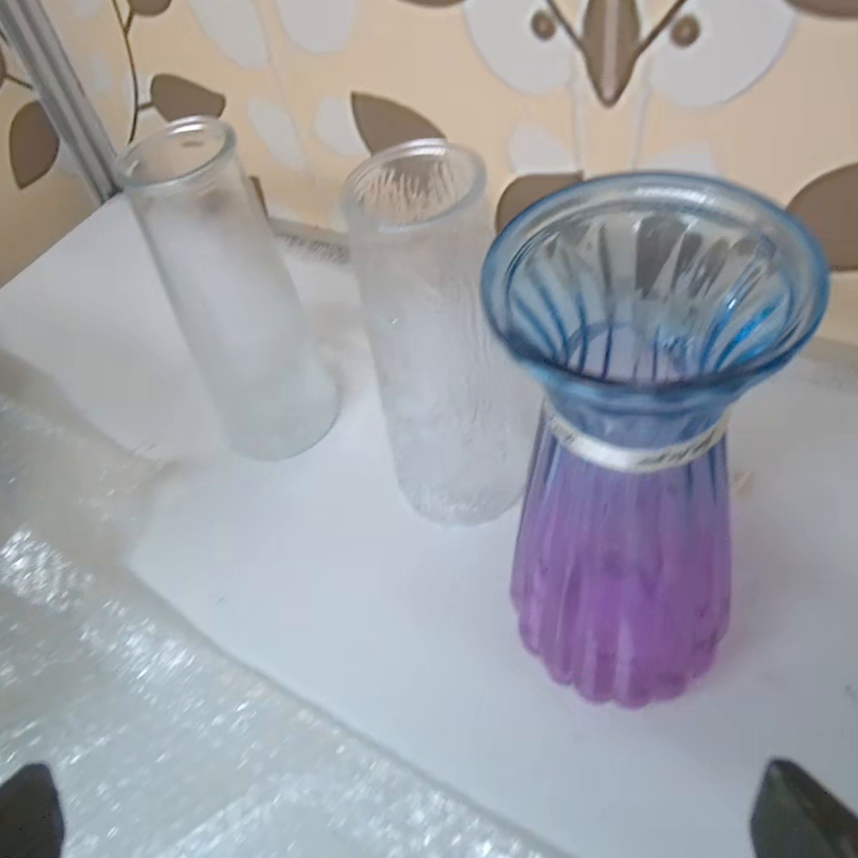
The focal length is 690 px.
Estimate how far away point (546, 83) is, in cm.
46.4
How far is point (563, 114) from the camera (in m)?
0.472
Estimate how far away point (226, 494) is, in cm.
47.6
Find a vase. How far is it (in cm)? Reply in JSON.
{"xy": [657, 286], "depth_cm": 24.5}
